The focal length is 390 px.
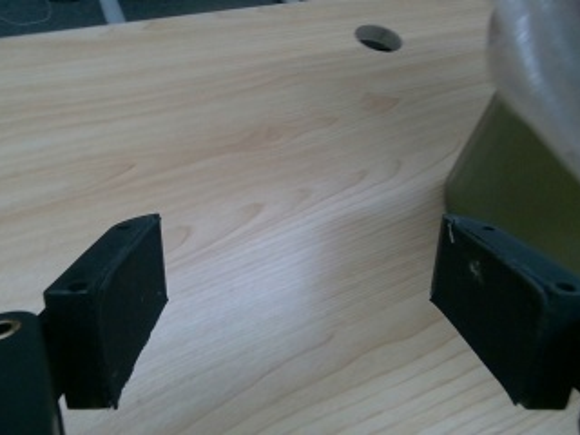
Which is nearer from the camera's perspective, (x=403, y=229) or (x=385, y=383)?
(x=385, y=383)

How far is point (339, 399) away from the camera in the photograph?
0.656ft

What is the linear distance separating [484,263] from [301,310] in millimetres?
149

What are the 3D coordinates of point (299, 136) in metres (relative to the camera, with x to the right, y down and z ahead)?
(0.007, -0.061, 0.301)

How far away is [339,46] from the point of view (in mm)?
384

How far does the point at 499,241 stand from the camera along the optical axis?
0.09m

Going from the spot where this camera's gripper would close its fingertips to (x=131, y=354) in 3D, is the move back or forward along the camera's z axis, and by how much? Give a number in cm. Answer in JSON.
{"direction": "back", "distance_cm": 3.7}

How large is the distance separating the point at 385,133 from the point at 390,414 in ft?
0.68

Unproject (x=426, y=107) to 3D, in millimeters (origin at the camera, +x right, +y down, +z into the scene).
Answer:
(119, -96, 353)

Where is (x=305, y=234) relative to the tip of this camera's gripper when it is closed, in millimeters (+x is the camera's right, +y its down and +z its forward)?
(8, 3, 138)

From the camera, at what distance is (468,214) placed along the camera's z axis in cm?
26.9

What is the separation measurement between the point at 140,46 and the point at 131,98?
7.0 centimetres

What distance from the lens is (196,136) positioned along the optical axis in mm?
281

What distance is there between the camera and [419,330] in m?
0.23

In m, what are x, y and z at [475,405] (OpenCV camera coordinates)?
(0.096, 0.098, 0.211)

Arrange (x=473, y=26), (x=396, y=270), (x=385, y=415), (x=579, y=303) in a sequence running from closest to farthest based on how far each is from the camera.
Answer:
1. (x=579, y=303)
2. (x=385, y=415)
3. (x=396, y=270)
4. (x=473, y=26)

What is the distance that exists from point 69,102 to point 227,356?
0.717 feet

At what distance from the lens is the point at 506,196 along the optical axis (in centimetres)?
23.6

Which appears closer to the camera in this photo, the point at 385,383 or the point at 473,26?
the point at 385,383

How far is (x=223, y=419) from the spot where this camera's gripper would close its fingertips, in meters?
0.12

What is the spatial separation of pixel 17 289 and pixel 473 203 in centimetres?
27.5

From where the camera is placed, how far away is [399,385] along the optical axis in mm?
210

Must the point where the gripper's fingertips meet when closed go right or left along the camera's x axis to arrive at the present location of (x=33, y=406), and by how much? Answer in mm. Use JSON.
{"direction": "left", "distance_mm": 33}

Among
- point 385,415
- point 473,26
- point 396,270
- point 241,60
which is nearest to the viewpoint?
point 385,415

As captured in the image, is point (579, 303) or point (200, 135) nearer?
point (579, 303)

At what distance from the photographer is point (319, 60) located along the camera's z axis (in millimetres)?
365

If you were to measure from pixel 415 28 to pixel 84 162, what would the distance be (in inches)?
14.49
